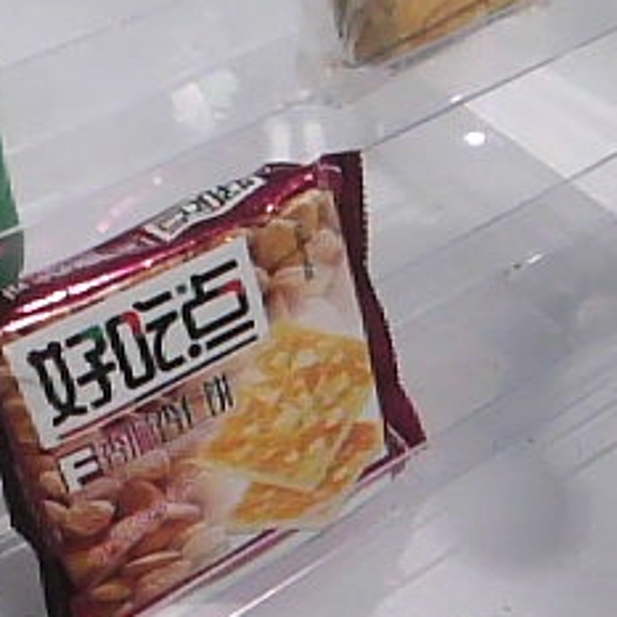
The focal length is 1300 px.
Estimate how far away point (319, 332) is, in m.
0.417
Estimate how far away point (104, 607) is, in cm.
40.9
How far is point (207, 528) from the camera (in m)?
0.419
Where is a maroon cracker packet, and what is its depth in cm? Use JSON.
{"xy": [186, 395], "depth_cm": 39.4}
